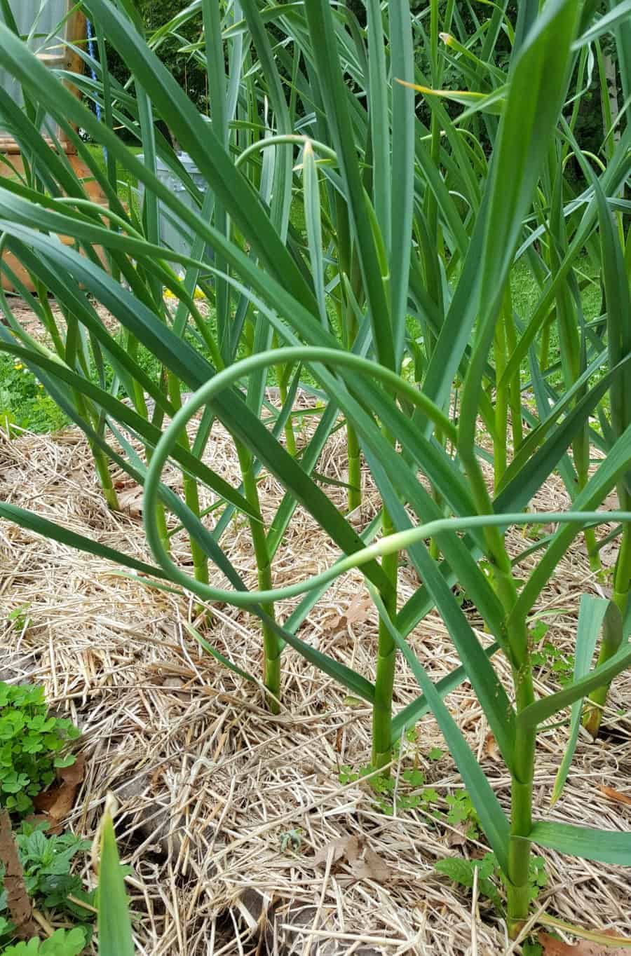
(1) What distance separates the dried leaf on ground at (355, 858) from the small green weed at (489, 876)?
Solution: Just about 9.3 cm.
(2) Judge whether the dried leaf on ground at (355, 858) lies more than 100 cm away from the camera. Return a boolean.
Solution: false
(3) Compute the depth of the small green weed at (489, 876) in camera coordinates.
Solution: About 67.0 cm.
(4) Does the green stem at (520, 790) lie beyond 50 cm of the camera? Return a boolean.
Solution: true
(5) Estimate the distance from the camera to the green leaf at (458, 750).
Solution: 59.8 cm.
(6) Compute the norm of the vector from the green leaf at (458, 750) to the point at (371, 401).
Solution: Roughly 21.9 cm in a straight line.
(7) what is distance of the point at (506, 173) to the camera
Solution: Depth: 43.0 cm.
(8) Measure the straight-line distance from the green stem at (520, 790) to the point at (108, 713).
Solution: approx 41.1 cm
